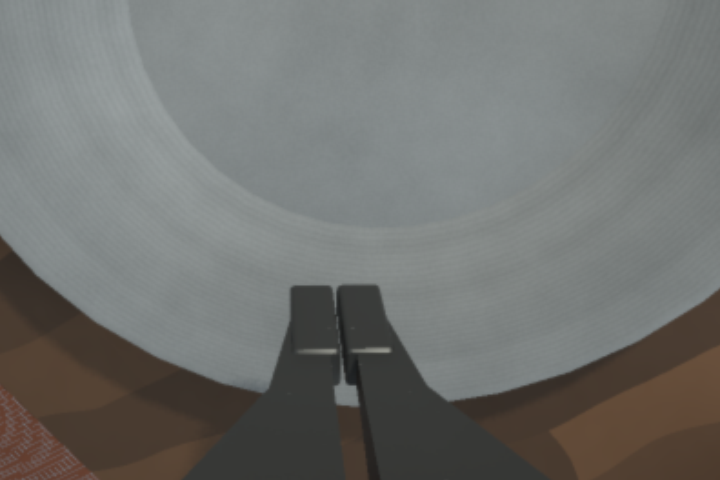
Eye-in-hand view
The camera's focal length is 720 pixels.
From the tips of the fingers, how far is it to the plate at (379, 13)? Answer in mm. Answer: Close to 73mm.
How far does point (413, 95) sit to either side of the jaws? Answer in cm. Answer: For point (413, 95): 2.4cm to the right.
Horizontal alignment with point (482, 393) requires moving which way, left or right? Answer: It's right for point (482, 393).
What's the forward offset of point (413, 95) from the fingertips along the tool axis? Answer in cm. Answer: Looks like 5.2cm.
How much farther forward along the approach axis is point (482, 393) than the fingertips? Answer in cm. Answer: 4.0cm ahead.
